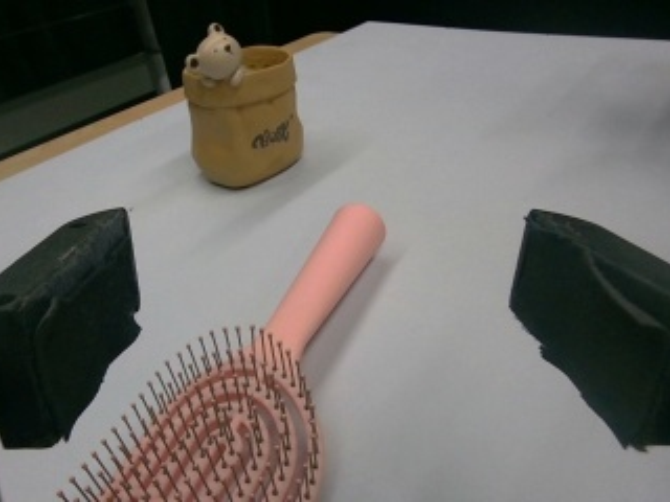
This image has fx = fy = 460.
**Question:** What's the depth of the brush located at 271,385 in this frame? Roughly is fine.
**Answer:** 17 centimetres

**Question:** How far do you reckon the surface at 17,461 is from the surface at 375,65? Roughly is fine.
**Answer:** 49 centimetres

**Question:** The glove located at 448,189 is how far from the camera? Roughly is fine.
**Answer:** I don't see any glove in this image.

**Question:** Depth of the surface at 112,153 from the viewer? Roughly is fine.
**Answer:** 39 centimetres

